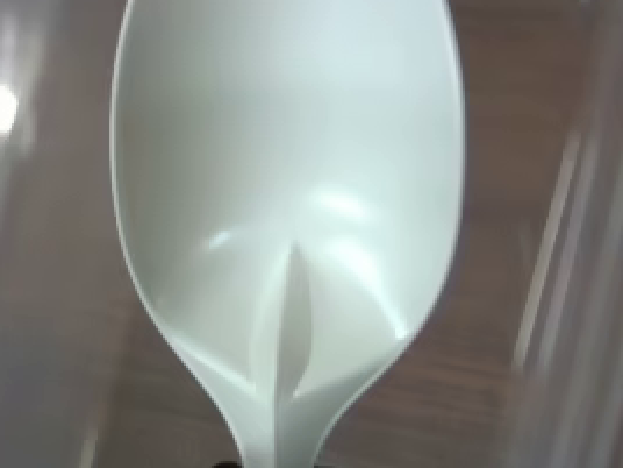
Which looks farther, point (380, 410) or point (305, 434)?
point (380, 410)

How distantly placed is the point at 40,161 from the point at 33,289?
0.040 metres

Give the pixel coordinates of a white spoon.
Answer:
[289,157]

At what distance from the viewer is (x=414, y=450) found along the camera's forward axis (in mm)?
203

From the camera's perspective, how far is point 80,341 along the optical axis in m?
0.226

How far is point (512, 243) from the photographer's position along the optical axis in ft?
0.654

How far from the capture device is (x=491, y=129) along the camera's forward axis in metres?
0.201

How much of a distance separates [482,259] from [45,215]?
0.429 feet

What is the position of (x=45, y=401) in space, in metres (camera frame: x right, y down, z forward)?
(-0.082, 0.051, 0.228)

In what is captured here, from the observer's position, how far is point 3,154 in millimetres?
233

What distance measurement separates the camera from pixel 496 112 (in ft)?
0.659

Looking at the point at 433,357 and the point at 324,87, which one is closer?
the point at 324,87

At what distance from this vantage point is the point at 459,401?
0.661 feet

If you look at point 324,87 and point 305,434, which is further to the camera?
point 324,87

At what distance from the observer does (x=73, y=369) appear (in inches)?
8.91

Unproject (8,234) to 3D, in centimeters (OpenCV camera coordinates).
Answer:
(-9.5, 0.0, 23.2)

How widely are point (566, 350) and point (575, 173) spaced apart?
0.045 m

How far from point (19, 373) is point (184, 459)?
59 mm
